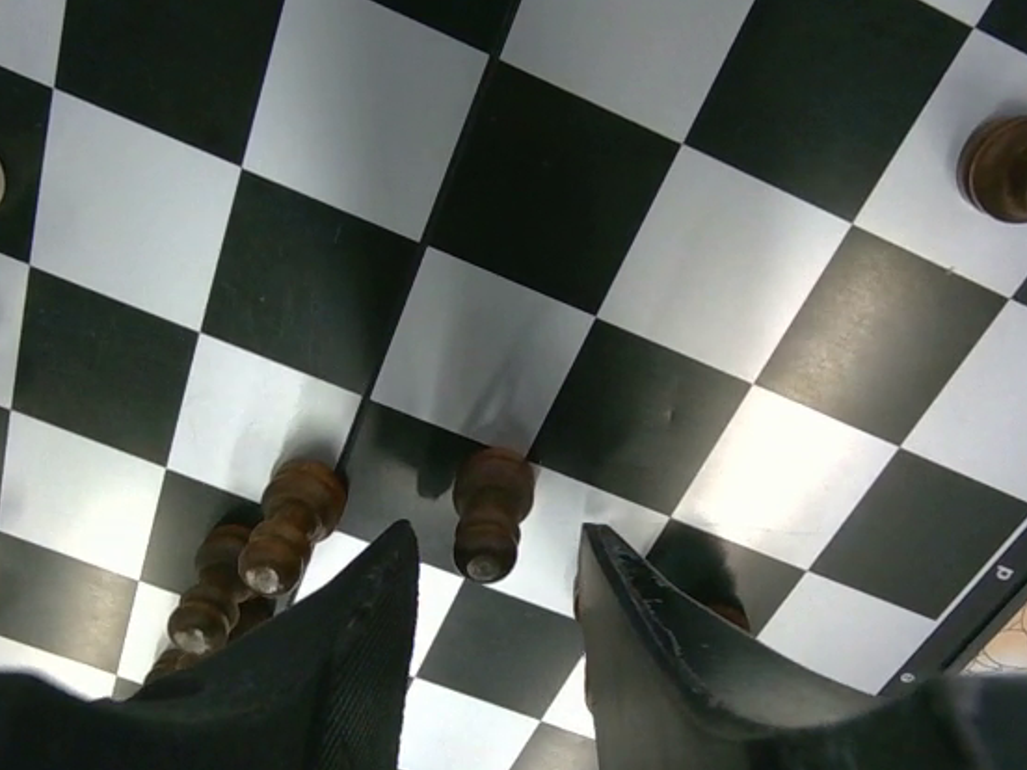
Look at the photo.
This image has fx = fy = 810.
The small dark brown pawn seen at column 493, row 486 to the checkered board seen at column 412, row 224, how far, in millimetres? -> Around 49 millimetres, point to point.
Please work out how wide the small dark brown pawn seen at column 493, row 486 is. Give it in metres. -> It's about 0.012 metres across.
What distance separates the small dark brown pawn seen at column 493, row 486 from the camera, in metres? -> The small dark brown pawn seen at column 493, row 486 sits about 0.148 metres away.
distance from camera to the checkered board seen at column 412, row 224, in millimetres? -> 135 millimetres.
